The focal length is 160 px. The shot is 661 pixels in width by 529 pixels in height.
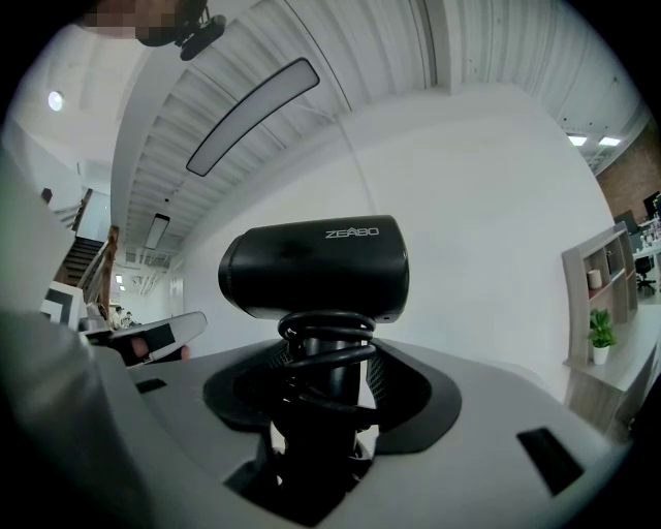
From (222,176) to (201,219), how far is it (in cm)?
105.8

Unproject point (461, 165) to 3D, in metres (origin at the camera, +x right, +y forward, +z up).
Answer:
(0.757, 0.663, 0.563)

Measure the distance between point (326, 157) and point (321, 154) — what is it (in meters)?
0.08

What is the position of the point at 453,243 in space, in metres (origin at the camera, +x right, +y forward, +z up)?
(0.612, 0.657, 0.095)

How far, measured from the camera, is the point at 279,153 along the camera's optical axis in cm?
137.8

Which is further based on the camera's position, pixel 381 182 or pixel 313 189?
pixel 313 189

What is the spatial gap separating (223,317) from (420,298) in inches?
68.90

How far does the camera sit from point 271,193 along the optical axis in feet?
4.27

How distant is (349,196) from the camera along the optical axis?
945 millimetres

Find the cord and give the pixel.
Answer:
(324, 341)

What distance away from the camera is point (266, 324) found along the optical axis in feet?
3.59

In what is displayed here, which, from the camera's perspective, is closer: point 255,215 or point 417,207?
point 417,207

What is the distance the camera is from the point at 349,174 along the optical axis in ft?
3.19

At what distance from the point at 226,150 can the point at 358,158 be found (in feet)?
3.29

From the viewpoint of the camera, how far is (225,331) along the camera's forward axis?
53.07 inches

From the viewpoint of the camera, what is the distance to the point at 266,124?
1059mm

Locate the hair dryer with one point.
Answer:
(314, 270)

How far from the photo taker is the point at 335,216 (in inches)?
38.17

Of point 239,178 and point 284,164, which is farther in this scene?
point 239,178
